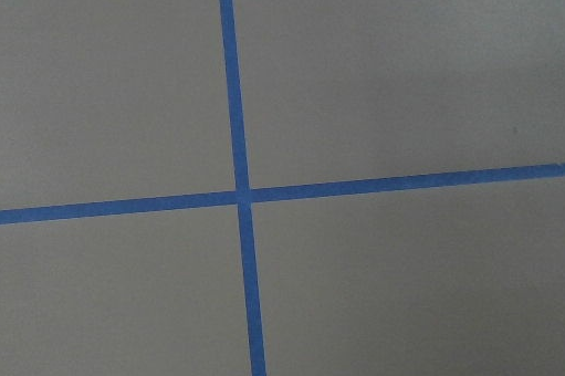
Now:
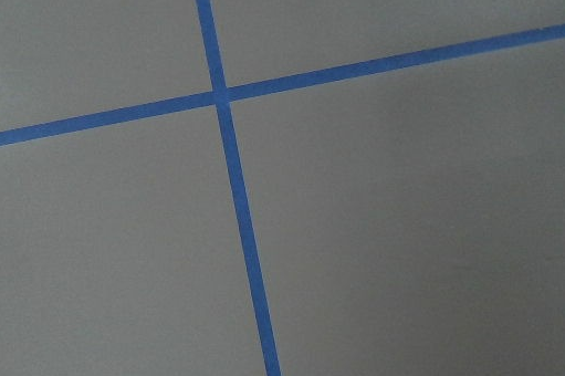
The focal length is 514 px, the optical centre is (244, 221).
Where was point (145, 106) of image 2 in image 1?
[166, 199]
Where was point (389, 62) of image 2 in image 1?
[411, 181]
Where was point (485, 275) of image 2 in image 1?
out of view
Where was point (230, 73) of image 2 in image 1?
[255, 176]
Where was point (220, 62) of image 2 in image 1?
[246, 164]
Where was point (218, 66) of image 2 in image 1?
[243, 168]
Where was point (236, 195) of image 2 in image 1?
[248, 297]
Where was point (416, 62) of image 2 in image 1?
[437, 184]
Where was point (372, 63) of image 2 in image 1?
[394, 180]
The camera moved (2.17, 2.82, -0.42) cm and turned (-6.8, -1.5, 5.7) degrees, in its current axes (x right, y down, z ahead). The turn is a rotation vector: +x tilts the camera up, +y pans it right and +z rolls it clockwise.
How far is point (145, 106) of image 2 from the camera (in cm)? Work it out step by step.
In image 1: (166, 199)
Lens distortion: small
Corrected for the turn = (166, 199) rotated by (6.8, 1.5, -5.7) degrees = (174, 145)
Disparity in y = 145 − 106 = 39 px
Pixels from centre = 145 − 221 = -76 px
Depth = (focal length × move down − pixels from centre × move ahead) ÷ disparity = (514 × 2.82 − (-76) × (-0.42)) ÷ 39 = (1449.48 − 31.92) ÷ 39 = 1417.56 ÷ 39 = 36.3 cm
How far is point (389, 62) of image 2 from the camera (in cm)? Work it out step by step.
In image 1: (411, 181)
Lens distortion: small
Corrected for the turn = (411, 181) rotated by (6.8, 1.5, -5.7) degrees = (421, 101)
Disparity in y = 101 − 62 = 39 px
Pixels from centre = 101 − 221 = -120 px
Depth = (focal length × move down − pixels from centre × move ahead) ÷ disparity = (514 × 2.82 − (-120) × (-0.42)) ÷ 39 = (1449.48 − 50.4) ÷ 39 = 1399.08 ÷ 39 = 35.9 cm
